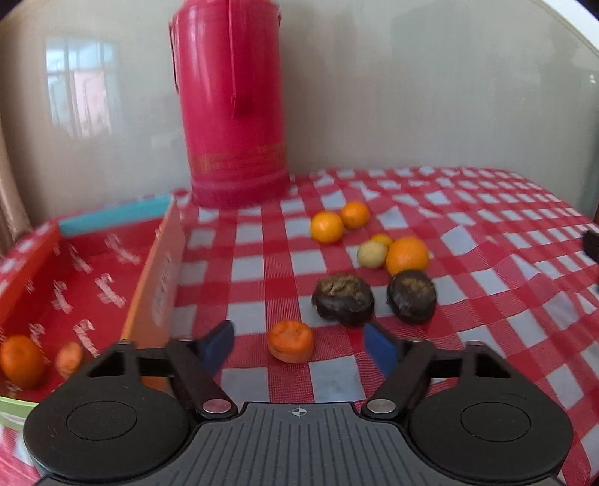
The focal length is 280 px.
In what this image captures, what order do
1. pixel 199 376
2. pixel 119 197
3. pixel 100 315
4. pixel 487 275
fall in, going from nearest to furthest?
pixel 199 376, pixel 100 315, pixel 487 275, pixel 119 197

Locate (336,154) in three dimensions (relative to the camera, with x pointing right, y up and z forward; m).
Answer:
(0.069, 0.194, 0.491)

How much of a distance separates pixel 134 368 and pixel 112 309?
0.177 metres

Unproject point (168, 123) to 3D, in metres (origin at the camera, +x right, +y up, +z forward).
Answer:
(-0.231, 0.237, 0.412)

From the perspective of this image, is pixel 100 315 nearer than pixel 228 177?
Yes

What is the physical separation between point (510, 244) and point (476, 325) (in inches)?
6.38

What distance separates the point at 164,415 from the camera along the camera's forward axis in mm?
53

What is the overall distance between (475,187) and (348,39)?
347mm

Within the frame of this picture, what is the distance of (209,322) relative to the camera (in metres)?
0.202

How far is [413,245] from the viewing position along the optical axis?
0.709 ft

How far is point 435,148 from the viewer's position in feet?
1.645

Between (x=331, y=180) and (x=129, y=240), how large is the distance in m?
0.291

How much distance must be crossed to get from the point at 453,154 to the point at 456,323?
478 millimetres

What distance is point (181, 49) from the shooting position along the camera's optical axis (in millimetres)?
252

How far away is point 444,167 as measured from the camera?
1.718ft

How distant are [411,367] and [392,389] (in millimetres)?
14

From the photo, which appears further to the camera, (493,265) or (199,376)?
(493,265)

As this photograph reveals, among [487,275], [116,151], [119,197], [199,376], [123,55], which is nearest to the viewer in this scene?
[199,376]

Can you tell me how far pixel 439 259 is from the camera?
0.837 feet

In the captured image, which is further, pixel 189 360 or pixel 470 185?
pixel 470 185

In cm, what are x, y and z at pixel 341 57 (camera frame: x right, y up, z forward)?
(7.4, 35.1, 39.1)

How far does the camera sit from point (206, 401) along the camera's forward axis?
0.062 metres

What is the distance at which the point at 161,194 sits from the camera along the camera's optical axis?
47.8cm
